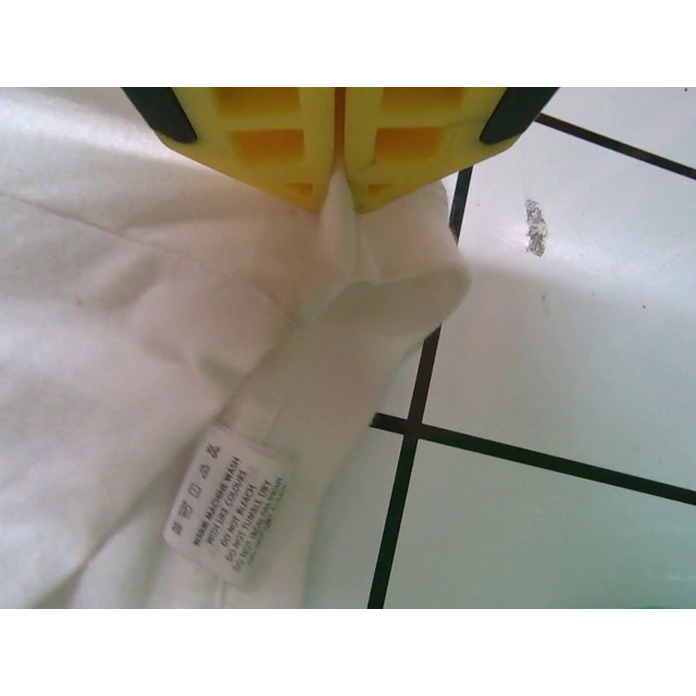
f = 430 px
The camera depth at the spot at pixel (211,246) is 10.1cm.
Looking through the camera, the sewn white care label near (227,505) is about 9.7cm away.
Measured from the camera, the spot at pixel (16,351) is 9.3cm away.
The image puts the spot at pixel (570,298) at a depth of 12.2cm.
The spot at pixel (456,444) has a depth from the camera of 11.0cm.
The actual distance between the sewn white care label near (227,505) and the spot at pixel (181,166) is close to 8.1cm.
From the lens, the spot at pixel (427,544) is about 10.5cm away.
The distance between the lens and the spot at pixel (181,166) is 10.3cm.
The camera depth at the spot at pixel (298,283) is 10.3cm.
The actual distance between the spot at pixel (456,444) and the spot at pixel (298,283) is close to 5.7cm.
